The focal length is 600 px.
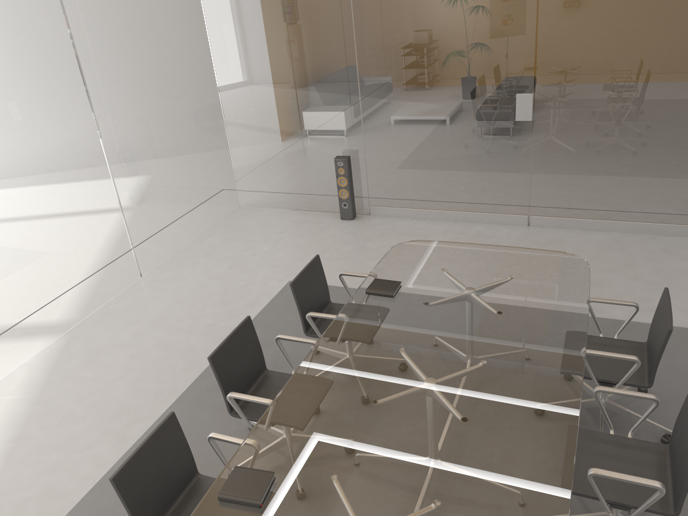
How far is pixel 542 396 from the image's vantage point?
107 inches

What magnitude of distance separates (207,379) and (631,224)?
410 cm

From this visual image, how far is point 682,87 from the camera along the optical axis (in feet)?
16.3

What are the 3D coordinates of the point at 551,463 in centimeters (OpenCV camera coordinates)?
(82, 82, 237)

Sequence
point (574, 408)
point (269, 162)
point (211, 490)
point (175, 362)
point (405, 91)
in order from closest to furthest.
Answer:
1. point (211, 490)
2. point (574, 408)
3. point (175, 362)
4. point (405, 91)
5. point (269, 162)

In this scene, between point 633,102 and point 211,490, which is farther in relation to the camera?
point 633,102

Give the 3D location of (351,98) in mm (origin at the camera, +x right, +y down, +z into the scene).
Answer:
(73, -1646, 6146)

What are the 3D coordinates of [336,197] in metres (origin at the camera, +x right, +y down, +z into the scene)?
(-0.08, -0.68, 6.75)

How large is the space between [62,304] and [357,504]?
12.1 feet

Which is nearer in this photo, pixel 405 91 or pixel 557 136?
pixel 557 136

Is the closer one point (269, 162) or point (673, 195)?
point (673, 195)

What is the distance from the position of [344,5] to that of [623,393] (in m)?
4.45

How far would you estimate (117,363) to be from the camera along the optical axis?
4.58 meters

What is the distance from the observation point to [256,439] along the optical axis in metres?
2.66

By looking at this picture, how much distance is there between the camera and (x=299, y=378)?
3015 mm

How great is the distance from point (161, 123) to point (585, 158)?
4089 millimetres

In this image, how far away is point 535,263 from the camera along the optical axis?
383cm

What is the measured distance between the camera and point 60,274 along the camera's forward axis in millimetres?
4966

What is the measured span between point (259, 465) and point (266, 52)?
4861 mm

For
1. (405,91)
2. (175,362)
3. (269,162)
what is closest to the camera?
(175,362)

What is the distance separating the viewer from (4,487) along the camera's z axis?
354cm

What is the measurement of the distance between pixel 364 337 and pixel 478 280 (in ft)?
2.92

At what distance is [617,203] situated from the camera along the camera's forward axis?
220 inches
